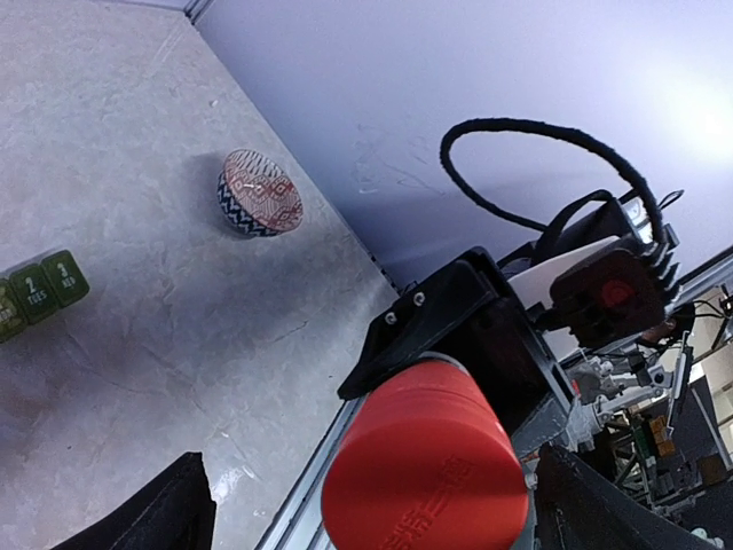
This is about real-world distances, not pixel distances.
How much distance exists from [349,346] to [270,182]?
235 millimetres

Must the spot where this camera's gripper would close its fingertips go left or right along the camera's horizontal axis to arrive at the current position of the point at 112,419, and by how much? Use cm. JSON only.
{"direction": "left", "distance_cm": 19.1}

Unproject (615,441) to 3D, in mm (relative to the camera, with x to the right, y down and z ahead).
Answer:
(2517, 1687, 3347)

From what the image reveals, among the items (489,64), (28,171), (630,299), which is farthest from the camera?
(489,64)

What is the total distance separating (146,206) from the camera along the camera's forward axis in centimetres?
37.0

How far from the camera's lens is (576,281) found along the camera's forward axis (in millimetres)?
147

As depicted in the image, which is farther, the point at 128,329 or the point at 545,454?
the point at 128,329

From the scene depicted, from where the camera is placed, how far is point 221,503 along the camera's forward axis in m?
0.277

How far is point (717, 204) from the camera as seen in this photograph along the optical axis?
0.525 metres

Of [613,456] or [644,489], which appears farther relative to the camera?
[613,456]

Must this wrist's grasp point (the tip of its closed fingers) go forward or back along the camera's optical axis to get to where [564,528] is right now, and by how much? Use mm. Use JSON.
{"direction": "back", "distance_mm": 19}

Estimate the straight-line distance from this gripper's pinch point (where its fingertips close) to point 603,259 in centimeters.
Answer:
11.1

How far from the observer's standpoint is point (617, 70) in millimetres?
512

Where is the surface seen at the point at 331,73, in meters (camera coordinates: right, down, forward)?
(-0.066, -0.365, 0.670)

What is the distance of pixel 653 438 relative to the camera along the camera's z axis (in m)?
2.977

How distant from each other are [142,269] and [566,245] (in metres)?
0.346

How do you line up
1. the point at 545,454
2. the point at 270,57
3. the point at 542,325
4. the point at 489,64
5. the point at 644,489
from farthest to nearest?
the point at 644,489
the point at 270,57
the point at 489,64
the point at 542,325
the point at 545,454

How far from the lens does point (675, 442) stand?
9.140ft

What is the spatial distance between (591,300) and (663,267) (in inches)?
1.32

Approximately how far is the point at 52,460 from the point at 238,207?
29.8cm

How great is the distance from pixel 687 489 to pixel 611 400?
2622 mm

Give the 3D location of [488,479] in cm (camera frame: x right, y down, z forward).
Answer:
(2.6, 4.4, 7.8)

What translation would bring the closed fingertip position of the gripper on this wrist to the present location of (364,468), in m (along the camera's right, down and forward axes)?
(-0.002, -0.009, -0.013)

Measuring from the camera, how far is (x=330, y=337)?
498 mm

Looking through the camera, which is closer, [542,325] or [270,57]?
[542,325]

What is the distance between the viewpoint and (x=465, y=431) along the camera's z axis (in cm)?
8.0

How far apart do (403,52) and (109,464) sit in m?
0.692
